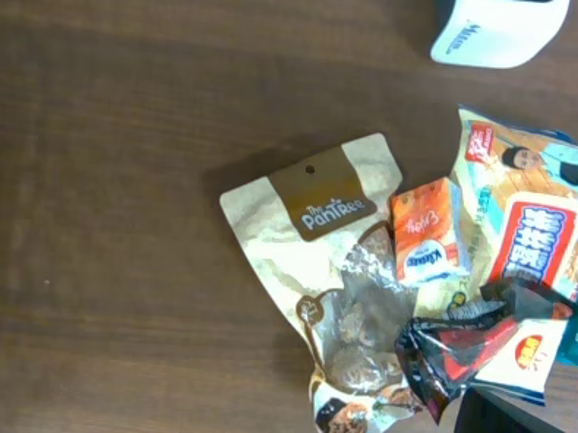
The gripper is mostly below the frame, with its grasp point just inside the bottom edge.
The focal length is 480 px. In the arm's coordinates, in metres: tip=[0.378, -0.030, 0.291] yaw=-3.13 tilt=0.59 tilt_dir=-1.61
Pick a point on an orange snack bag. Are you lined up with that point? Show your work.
Orange snack bag: pixel (432, 250)
Spot straight below the gripper: (209, 336)
Offset right in the image ~ 0.163 m
Offset up in the image ~ 0.067 m
Image right, in the arm's axes = (cos(yaw), sin(yaw)) = (cos(-3.13), sin(-3.13)) = (-1.000, -0.012)
Image up, in the arm's axes = (-sin(yaw), cos(yaw)) = (0.012, -1.000)
Move = offset right * image right + offset up * image up = 0.163 * (-1.000, -0.012) + 0.067 * (0.012, -1.000) = (-0.162, -0.069) m
Goal = tip + move = (0.378, -0.030) + (-0.162, -0.069) = (0.216, -0.099) m
Length of the move = sqrt((-0.162)**2 + (-0.069)**2) = 0.176 m
Lined up (within 0.02 m)? 0.176 >= 0.02, so no
